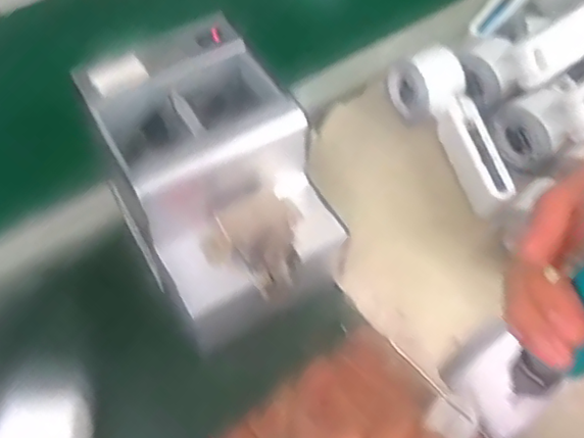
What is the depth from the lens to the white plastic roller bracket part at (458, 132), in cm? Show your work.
Opposite edges: (412, 55), (492, 216)
Actual size parallel to the image plane ≈ 15.6 cm
Apparent size = √((492 − 412)² + (216 − 55)²) = 180 px
Focal length ≈ 610 px
Depth = focal length × actual size ÷ apparent size = 610 × 15.6 ÷ 180 = 52.9 cm
